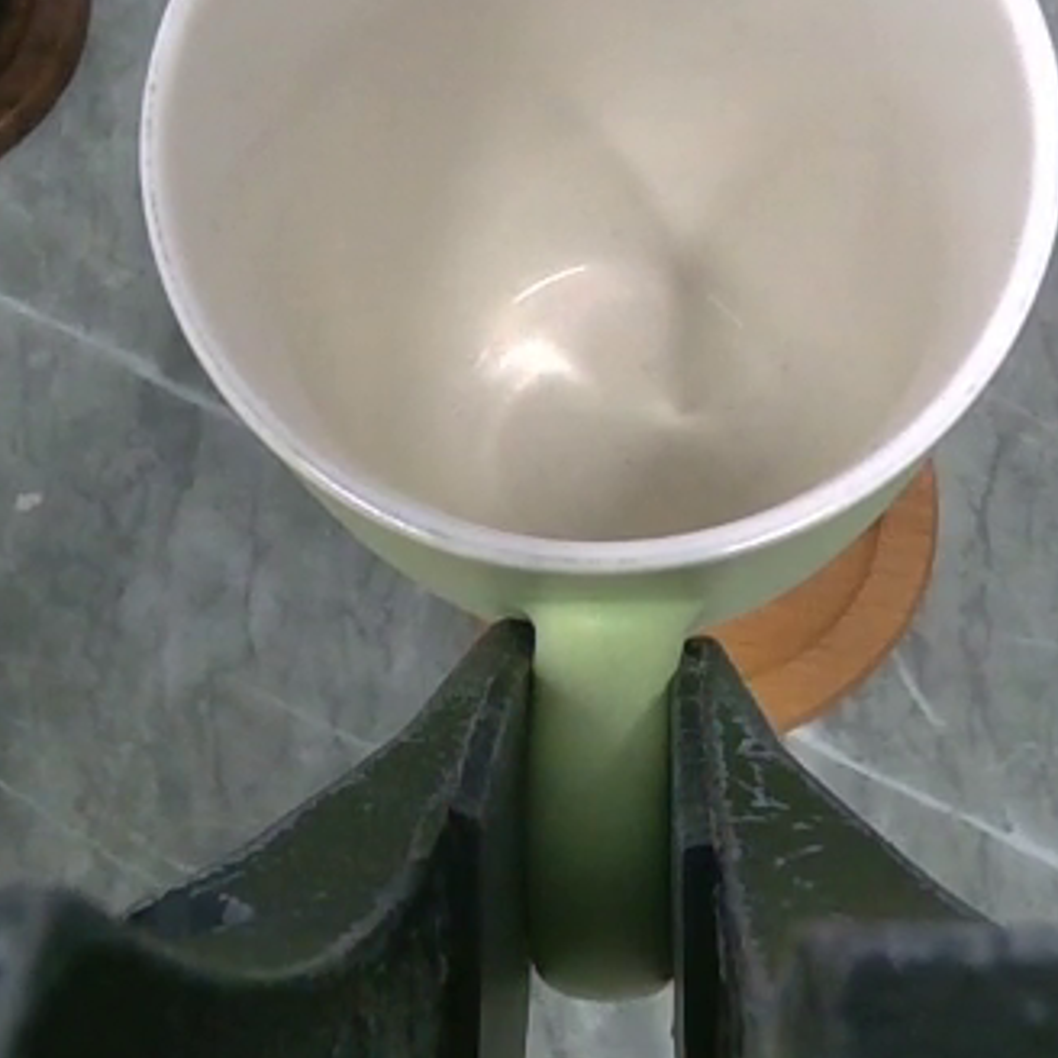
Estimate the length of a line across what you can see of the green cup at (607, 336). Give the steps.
Physical size ≈ 7.4 cm
Edge pixels: (146, 85), (894, 492)
Size in the image = sqrt((894 - 146)^2 + (492 - 85)^2) = 852 px
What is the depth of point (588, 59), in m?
0.162
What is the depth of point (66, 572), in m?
0.265
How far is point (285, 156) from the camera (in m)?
0.142
